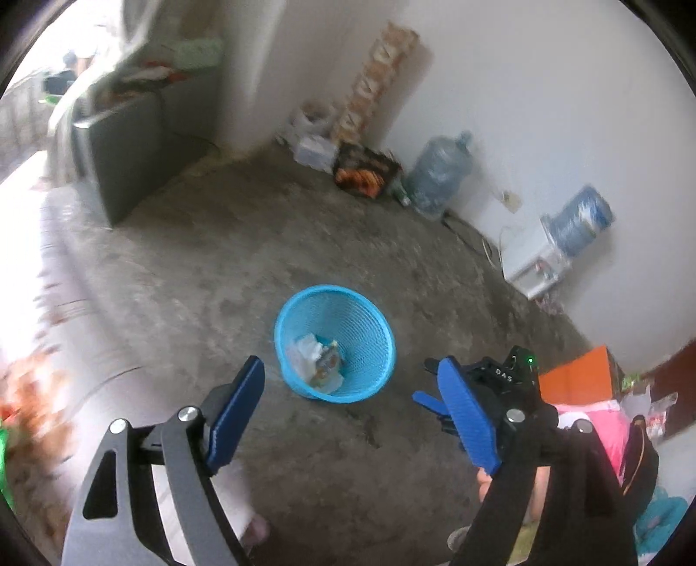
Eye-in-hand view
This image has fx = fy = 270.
What's the distance from my viewpoint to the bare concrete floor at (261,244)? Answer in millimetres. Answer: 842 mm.
What's the distance from my viewpoint to the point at (535,224)? Answer in millimetres. Answer: 1263 mm.
What's the distance from my viewpoint to the point at (429,442)? Answer in millimetres. Answer: 709 mm.
What's the distance from my viewpoint to the point at (370,254)? Answer in millimetres. Answer: 1009 mm.
What's the distance from my viewpoint to the point at (255,441)? Answer in millimetres. Answer: 549 mm.
